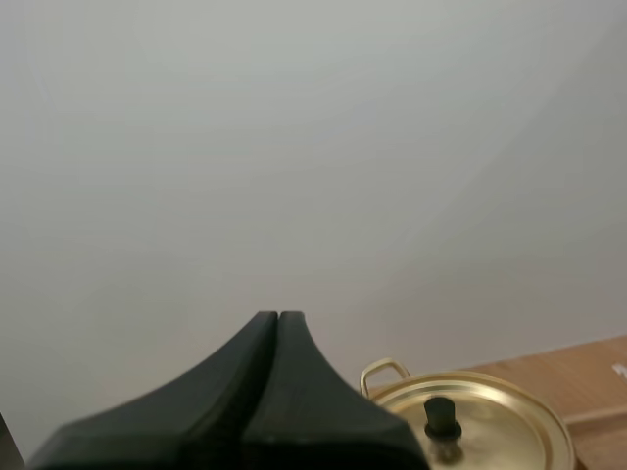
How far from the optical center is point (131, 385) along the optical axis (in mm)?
515

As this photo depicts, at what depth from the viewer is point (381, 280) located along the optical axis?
1.617 feet

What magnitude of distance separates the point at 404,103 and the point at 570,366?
42.9cm

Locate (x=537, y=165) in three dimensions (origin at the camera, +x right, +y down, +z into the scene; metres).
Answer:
(0.272, -0.079, 0.471)

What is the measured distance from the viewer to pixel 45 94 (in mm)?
429

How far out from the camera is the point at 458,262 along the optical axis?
1.603 feet

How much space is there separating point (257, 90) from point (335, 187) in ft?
0.482

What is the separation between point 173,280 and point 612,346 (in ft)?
1.925

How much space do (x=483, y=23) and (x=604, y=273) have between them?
35.0cm

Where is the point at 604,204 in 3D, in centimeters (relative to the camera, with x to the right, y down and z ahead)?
(36.2, -3.2, 47.7)

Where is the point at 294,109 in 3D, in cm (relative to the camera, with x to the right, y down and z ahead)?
(-2.8, -14.3, 45.3)

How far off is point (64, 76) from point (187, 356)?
369 mm

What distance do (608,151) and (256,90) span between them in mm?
437

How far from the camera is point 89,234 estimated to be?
477mm

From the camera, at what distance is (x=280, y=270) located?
0.492 m

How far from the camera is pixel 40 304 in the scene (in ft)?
1.618

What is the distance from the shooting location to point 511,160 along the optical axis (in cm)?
47.0

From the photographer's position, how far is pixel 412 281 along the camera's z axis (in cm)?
49.3
